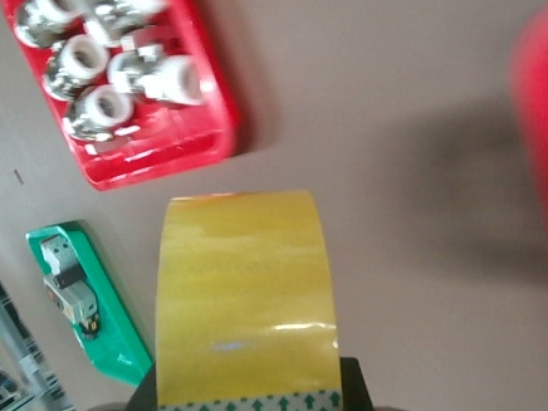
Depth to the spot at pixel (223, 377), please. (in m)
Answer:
0.125m.
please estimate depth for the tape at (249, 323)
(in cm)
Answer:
12.7cm.
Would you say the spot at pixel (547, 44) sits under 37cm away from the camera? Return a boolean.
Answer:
True
